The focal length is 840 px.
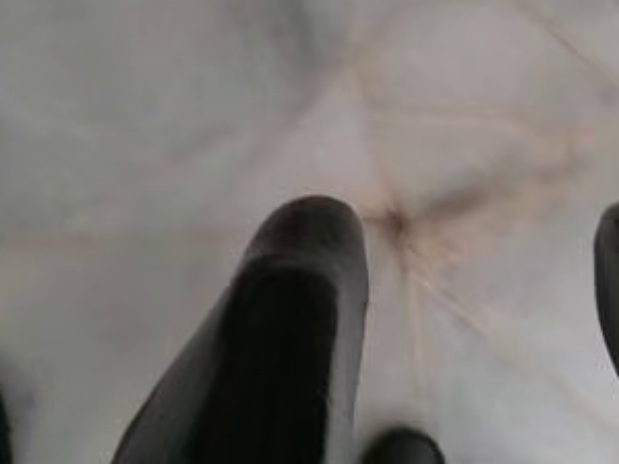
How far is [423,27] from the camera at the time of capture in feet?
2.362

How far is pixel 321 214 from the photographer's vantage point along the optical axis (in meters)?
0.089

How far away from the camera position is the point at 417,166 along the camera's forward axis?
27.53 inches

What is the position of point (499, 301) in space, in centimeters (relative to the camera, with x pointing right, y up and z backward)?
(15.5, -5.6, -67.7)

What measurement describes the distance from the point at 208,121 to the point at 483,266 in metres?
0.264

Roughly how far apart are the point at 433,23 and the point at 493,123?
104 millimetres

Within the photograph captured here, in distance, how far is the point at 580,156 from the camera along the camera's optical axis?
0.693 meters

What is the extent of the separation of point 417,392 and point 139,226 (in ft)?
0.870

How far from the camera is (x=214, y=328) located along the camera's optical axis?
6.9 cm

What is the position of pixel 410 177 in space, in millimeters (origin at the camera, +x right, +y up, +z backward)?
(86, 46, -698)

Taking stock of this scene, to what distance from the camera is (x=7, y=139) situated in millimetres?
735

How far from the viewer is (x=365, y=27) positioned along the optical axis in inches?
28.52

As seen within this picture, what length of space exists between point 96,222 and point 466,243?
30.9 centimetres

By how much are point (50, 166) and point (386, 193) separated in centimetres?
28.7

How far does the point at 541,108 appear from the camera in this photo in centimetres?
70.2

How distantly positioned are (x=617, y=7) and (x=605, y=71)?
67mm

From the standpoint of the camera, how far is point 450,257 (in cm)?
68.6

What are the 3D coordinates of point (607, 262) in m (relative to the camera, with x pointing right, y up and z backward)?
(0.035, -0.004, -0.095)
